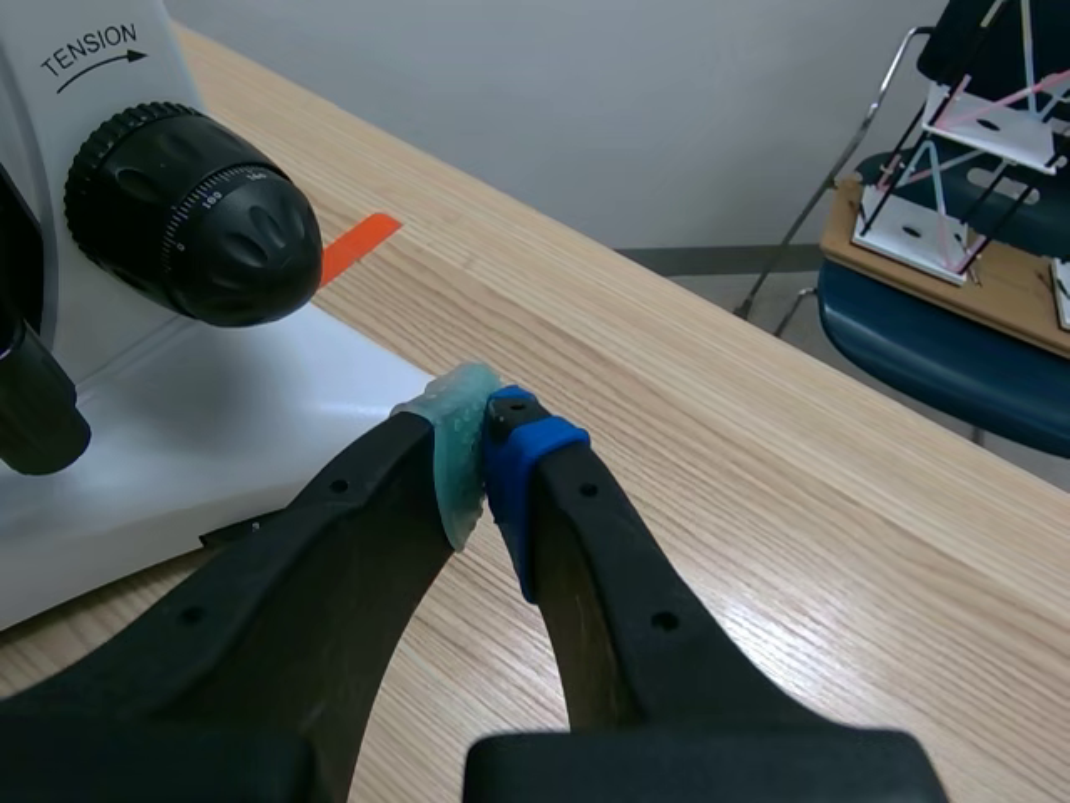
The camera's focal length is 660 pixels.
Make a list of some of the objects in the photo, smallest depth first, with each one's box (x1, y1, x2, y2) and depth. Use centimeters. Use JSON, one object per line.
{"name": "white tension machine", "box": [0, 0, 426, 627], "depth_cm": 23.2}
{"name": "orange tape strip", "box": [321, 212, 401, 288], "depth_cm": 38.5}
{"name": "dark blue chair", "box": [818, 261, 1070, 458], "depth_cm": 84.2}
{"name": "dark blue chair", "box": [734, 0, 1070, 320], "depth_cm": 86.7}

